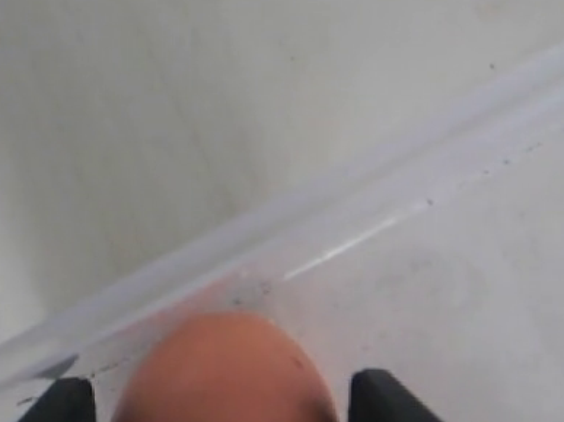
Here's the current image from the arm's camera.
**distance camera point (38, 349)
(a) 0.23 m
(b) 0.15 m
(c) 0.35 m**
(b)

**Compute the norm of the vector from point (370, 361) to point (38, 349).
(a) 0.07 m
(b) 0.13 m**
(a)

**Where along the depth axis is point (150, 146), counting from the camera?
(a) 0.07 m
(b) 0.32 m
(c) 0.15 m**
(c)

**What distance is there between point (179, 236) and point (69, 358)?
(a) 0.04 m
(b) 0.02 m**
(a)

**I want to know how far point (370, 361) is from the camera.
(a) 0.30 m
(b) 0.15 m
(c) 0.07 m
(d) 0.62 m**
(b)

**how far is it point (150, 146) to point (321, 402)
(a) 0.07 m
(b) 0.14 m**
(a)

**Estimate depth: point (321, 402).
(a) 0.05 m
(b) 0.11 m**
(b)

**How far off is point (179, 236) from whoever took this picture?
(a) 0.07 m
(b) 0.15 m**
(b)

